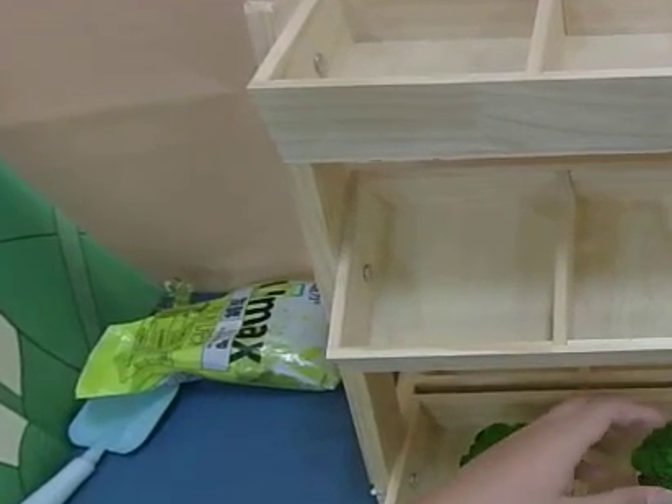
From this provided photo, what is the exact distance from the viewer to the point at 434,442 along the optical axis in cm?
62.7

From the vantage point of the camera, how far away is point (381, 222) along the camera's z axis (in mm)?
536

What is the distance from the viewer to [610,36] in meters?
0.45

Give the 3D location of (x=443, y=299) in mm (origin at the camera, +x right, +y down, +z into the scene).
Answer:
(66, 34, 515)

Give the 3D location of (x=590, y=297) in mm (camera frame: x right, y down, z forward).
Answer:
(154, 32, 473)

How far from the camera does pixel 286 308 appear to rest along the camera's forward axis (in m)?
0.74

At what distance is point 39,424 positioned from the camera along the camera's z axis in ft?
2.39

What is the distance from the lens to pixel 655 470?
1.620 ft

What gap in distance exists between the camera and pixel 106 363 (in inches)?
29.39

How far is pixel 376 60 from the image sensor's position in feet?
1.61

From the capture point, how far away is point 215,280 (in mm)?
829

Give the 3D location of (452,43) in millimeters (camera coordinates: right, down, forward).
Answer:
(66, -138, 469)
